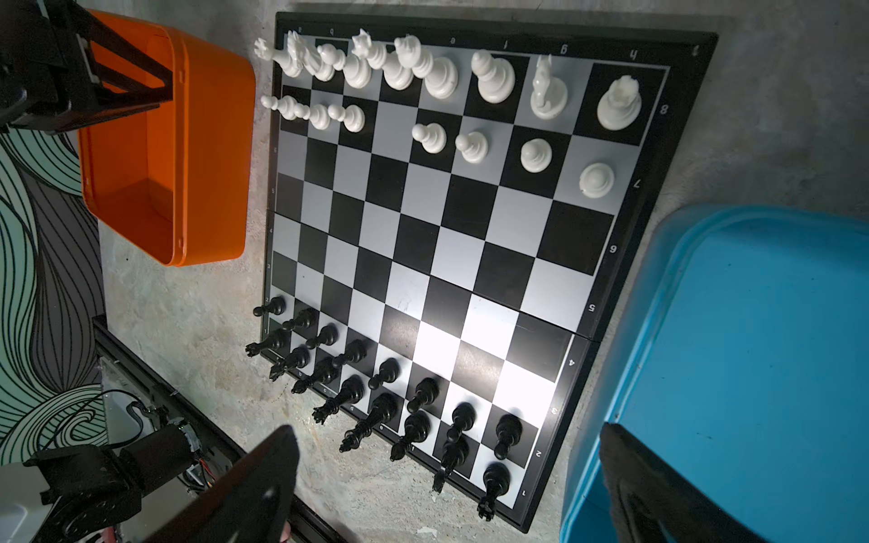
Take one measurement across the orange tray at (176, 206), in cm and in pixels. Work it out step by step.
Physical span ≈ 18.7 cm
Opposite edges: (156, 259), (173, 29)
Span in the image = √((173 - 156)² + (259 - 29)²) = 231 px
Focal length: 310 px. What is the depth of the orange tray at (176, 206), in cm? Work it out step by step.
Depth = focal length × physical span / span in the image = 310 × 18.7 / 231 = 25.1 cm
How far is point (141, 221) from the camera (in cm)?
34.3
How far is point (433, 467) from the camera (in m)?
0.233
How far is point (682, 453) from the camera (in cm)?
17.2
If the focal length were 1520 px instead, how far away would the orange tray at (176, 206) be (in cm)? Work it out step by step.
Depth = focal length × physical span / span in the image = 1520 × 18.7 / 231 = 123.0 cm
